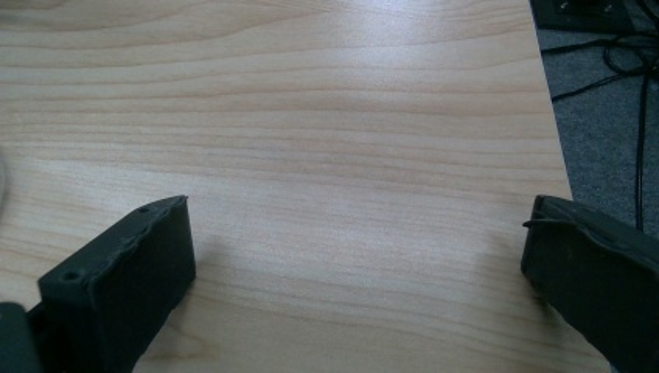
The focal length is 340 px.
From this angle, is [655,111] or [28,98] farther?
[655,111]

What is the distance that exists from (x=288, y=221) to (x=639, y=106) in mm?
1407

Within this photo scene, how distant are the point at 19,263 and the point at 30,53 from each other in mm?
91

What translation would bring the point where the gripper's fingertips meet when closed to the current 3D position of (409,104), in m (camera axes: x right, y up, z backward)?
(0.020, 0.036, -0.010)

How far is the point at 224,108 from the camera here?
123 mm

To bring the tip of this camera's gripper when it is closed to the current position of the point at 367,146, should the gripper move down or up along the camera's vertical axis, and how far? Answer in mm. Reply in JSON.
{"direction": "up", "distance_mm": 20}

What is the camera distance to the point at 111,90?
0.13m

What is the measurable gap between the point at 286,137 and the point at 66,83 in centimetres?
9.0

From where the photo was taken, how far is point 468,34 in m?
0.14

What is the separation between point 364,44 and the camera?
0.450 ft

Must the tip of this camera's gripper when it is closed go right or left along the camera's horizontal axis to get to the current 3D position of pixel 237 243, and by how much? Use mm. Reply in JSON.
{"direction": "left", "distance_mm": 36}

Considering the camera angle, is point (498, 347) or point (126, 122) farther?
point (126, 122)

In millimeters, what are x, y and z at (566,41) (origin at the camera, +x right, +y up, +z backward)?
(850, 519, -1199)

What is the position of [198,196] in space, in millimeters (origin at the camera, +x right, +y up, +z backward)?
(-41, -3, -106)

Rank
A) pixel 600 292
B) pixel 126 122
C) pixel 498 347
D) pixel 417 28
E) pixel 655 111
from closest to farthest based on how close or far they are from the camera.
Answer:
pixel 600 292 < pixel 498 347 < pixel 126 122 < pixel 417 28 < pixel 655 111

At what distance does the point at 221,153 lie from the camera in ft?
0.37

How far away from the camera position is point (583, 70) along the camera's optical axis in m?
1.14

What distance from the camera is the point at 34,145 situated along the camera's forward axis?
0.379 feet

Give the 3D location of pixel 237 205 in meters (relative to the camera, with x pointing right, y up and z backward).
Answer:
(-0.028, -0.006, -0.105)

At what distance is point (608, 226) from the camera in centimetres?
6.6

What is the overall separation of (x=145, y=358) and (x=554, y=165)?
0.13 meters

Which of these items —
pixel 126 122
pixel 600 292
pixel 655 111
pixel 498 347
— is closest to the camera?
pixel 600 292

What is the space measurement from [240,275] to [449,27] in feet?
0.42

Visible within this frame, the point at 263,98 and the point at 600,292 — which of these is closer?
the point at 600,292

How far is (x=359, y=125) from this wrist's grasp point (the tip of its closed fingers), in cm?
2.9

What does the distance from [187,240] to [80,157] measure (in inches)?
2.54

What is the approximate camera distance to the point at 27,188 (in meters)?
0.11
